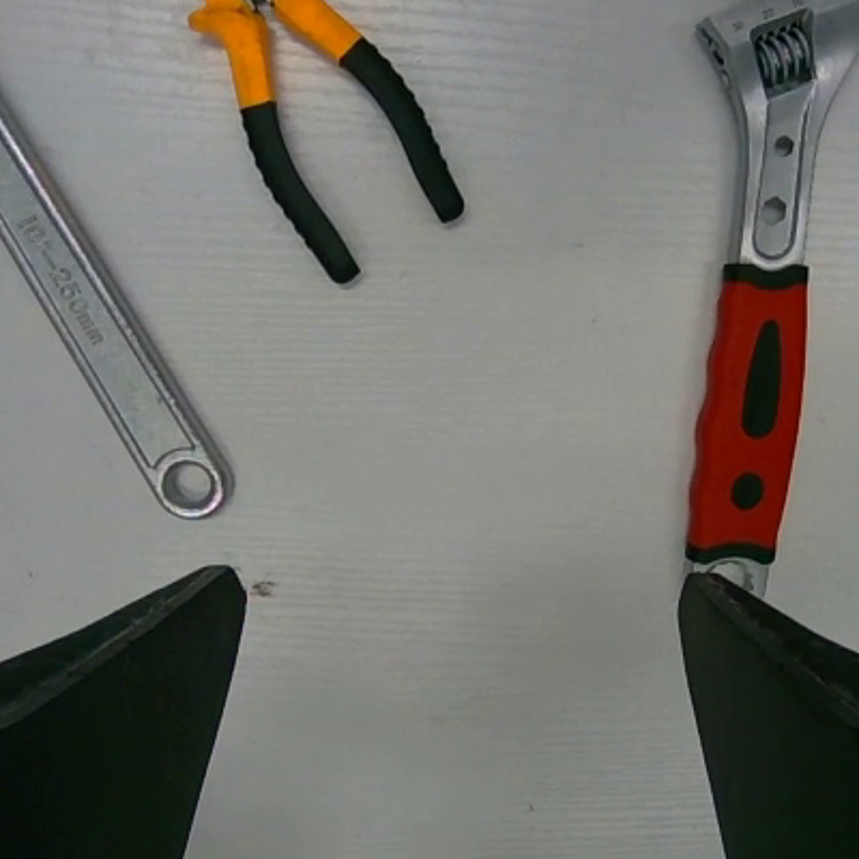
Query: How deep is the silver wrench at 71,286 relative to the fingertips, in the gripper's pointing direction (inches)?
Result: 5.7 in.
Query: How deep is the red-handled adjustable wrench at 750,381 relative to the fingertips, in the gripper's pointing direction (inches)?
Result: 5.2 in.
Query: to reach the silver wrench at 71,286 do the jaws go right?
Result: No.
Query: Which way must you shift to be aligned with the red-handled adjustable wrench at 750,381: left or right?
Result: Right.
